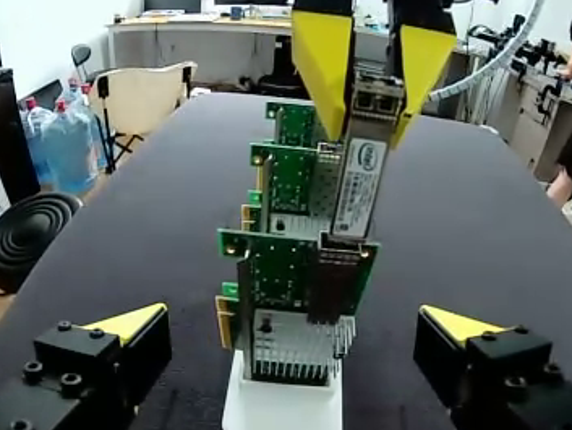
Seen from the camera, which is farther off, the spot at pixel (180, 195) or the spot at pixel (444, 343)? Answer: spot at pixel (180, 195)
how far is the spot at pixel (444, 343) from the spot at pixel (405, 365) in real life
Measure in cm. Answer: 18.3
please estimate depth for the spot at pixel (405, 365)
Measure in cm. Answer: 24.3
